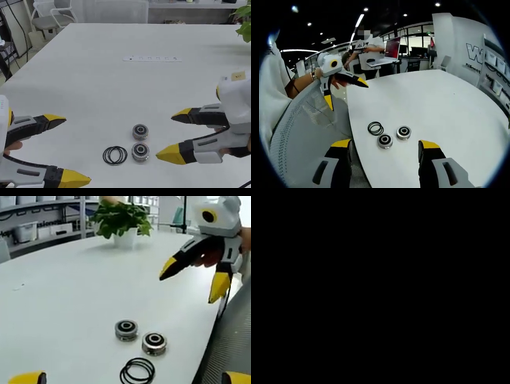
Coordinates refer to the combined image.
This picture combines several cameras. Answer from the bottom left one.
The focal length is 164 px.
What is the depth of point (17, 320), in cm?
31.5
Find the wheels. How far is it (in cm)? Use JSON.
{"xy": [126, 331], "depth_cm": 28.7}
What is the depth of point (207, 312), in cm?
37.8
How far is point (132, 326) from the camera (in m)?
0.30
